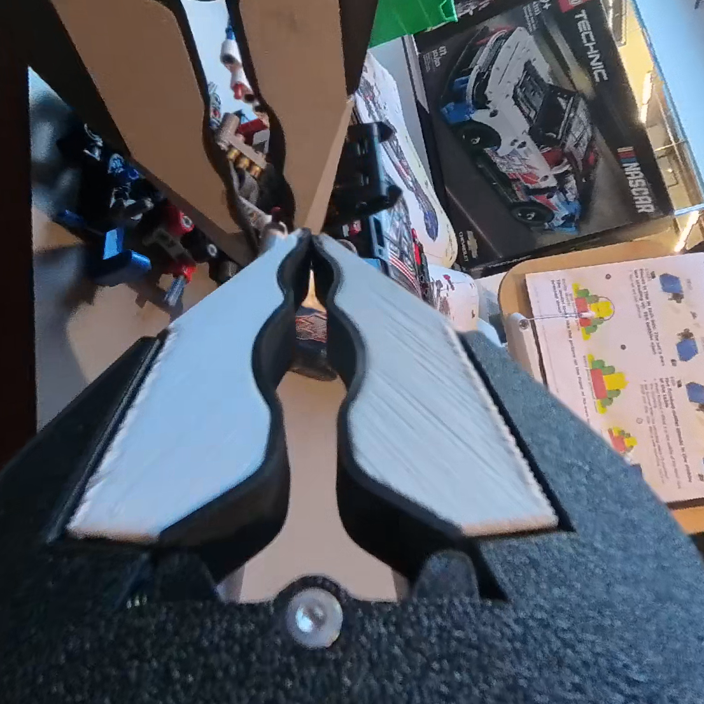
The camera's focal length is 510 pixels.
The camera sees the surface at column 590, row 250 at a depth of 650 mm.
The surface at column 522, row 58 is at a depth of 725 mm.
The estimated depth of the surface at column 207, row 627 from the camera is 54 mm.
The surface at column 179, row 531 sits 65 mm from the camera.
